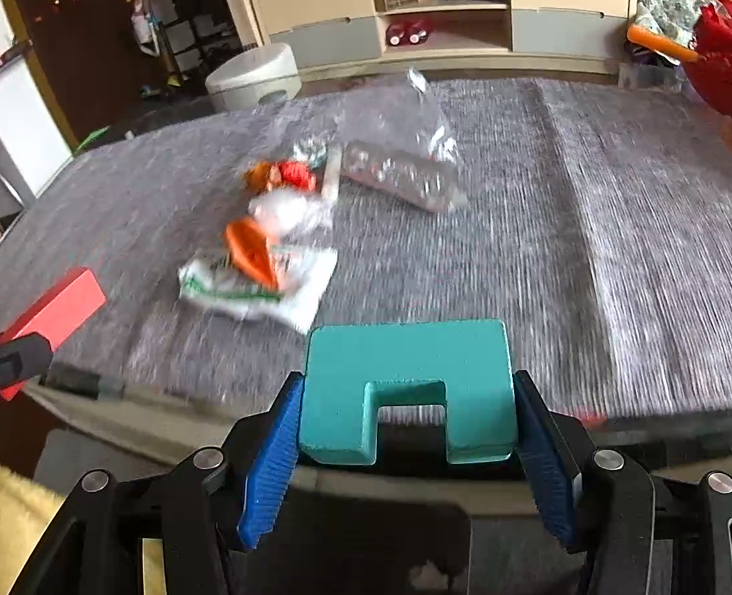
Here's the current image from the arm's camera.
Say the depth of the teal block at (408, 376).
Somewhere near 11.1 cm.

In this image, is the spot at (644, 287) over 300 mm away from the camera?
no

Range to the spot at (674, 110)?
Somewhere near 32.8 cm.

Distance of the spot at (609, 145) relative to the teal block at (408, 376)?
32.5 cm or so.

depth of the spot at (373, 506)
Approximately 32.1 cm.

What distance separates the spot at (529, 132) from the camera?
I'd estimate 33.6 cm.

